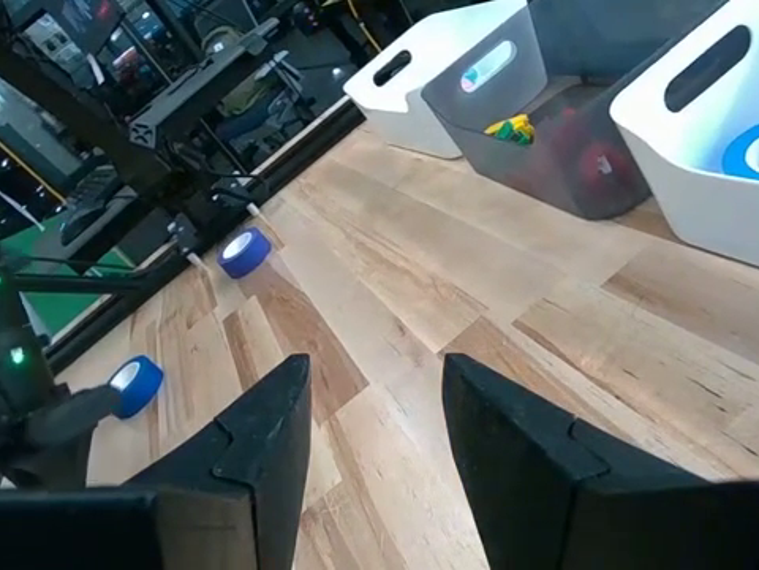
**which way vertically in the image should the gripper go to back away from the grey bin at [604, 38], down or up?**
down

**Moving the white bin at [756, 220] so it sits at the grey bin at [604, 38]: farther from the camera, or closer to the camera?**
farther

**I need the grey bin at [604, 38] lined up with the gripper without moving the gripper. Should I move it left or right, as it appears in the image?**
left

**So in this frame, is the gripper off to the left or the right of the white bin at [756, 220]?**
left

